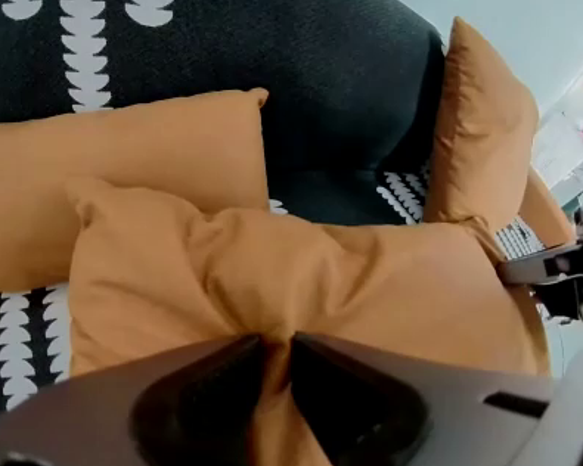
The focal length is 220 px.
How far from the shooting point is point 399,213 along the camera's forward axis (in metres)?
0.407

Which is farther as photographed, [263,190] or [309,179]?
[309,179]

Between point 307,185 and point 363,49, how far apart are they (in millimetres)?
215

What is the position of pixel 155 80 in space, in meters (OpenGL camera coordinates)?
(-0.131, 0.152, -0.170)

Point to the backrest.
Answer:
(241, 44)

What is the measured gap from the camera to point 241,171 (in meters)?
0.205

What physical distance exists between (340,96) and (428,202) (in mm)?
250

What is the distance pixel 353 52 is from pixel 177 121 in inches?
9.15

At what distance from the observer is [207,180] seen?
0.619 ft

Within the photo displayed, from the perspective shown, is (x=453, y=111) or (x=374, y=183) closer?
(x=453, y=111)

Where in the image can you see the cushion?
(315, 272)

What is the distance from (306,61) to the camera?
0.721ft

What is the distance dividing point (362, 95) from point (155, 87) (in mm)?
265

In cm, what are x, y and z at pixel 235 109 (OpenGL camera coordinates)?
(-5.3, 12.0, -19.4)

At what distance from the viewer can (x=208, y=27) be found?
0.515ft

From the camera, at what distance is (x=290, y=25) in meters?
0.185

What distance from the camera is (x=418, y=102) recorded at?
0.332 metres

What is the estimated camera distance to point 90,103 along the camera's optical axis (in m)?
0.152

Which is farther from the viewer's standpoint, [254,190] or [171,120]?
[254,190]
